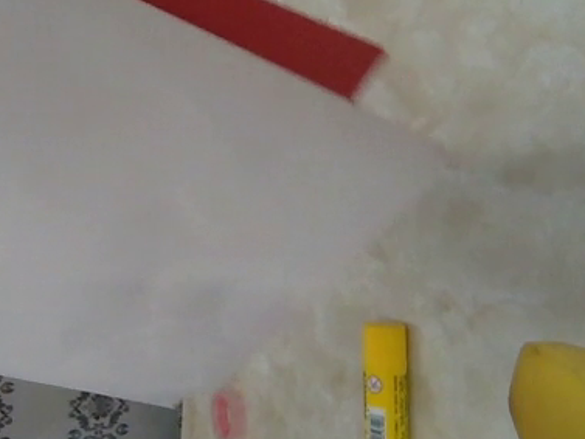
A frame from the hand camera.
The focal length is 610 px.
Would a camera move just long enough to touch the glue stick near (388, 407) be too short to touch the letter near (25, 168)?
(a) yes (b) no
-> b
Would lifting the glue stick near (388, 407) straight up in the picture leave it on the left side of the image?
(a) no (b) yes
-> a
Drag the glue stick near (388, 407) horizontally toward the nearest side edge of the frame. Which of its sides is at the back, right or left?
(a) right (b) left
-> b
In top-left-origin pixel coordinates, would checking whether the y of the letter near (25, 168) is below the y of the glue stick near (388, 407) numerically return true?
(a) no (b) yes
-> b
